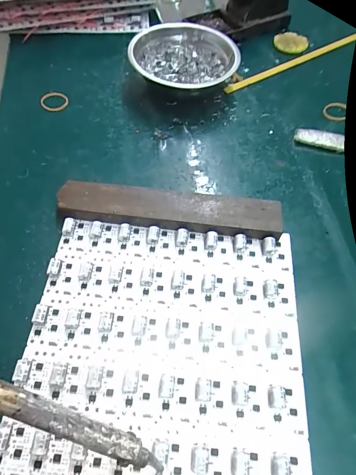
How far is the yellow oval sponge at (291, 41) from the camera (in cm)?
43.3
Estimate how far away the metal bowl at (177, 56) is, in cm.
38.1
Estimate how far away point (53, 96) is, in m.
0.370
